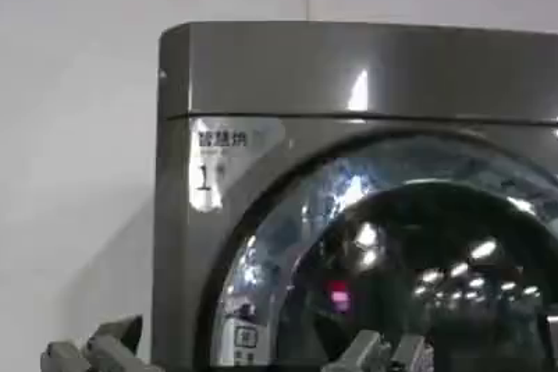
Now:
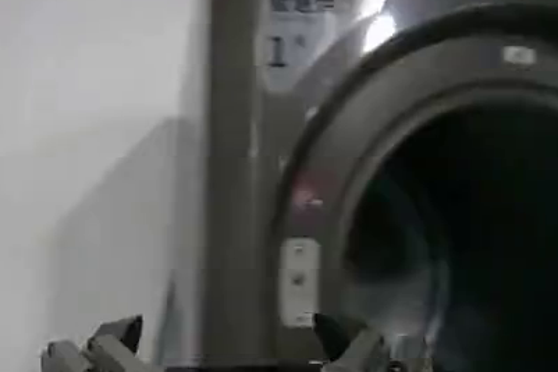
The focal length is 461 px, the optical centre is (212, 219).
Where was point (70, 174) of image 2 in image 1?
[77, 241]
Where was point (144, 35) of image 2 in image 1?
[140, 115]
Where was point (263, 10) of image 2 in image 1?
[193, 146]
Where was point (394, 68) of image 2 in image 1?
[298, 185]
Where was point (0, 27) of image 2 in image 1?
[18, 115]
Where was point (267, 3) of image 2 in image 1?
[196, 140]
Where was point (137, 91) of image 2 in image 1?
[135, 164]
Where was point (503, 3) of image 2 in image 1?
[383, 129]
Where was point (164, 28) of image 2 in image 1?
hidden
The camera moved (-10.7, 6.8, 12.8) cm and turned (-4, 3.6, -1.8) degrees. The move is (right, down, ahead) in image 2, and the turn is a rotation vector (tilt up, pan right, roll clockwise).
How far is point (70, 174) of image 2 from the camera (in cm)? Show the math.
In image 1: (77, 241)
Lens distortion: small
Without the rotation = (77, 241) rotated by (4, -3.6, 1.8) degrees = (45, 204)
Parallax in y = 204 − 174 = 30 px
Pixels from centre = 204 − 219 = -15 px
Depth = (focal length × move down − pixels from centre × move ahead) / parallax = (461 × 6.8 − (-15) × 12.8) / 30 = (3134.8 − (-192)) / 30 = 3326.8 / 30 = 110.9 cm
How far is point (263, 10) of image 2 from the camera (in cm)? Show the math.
In image 1: (193, 146)
Lens distortion: small
Without the rotation = (193, 146) rotated by (4, -3.6, 1.8) degrees = (166, 111)
Parallax in y = 111 − 10 = 101 px
Pixels from centre = 111 − 219 = -108 px
Depth = (focal length × move down − pixels from centre × move ahead) / parallax = (461 × 6.8 − (-108) × 12.8) / 101 = (3134.8 − (-1382.4)) / 101 = 4517.2 / 101 = 44.7 cm
